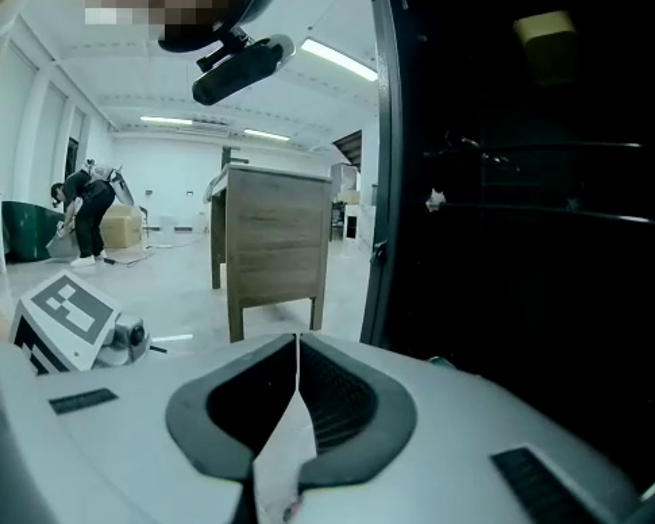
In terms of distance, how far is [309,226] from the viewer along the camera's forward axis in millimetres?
945

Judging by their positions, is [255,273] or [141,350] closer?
[141,350]

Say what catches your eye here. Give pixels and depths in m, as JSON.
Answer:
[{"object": "wooden cabinet", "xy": [269, 243], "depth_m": 0.848}]

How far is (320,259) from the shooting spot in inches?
40.39

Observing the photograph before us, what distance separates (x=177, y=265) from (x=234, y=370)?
277.2 centimetres

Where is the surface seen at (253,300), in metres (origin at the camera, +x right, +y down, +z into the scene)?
(-0.324, 0.177, 0.862)

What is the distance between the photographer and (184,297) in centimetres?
134.2

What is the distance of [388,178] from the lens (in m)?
0.233

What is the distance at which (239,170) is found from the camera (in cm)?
69.8

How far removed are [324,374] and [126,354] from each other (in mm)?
136

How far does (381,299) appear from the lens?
26.2cm

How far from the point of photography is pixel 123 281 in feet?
4.521

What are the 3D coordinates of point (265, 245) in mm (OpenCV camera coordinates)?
(-265, -69, 838)

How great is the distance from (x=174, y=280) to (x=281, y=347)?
2141mm

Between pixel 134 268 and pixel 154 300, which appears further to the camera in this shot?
pixel 134 268

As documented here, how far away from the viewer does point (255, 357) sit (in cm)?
8.6

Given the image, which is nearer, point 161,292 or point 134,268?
point 161,292

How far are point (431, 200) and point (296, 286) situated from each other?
0.808 m
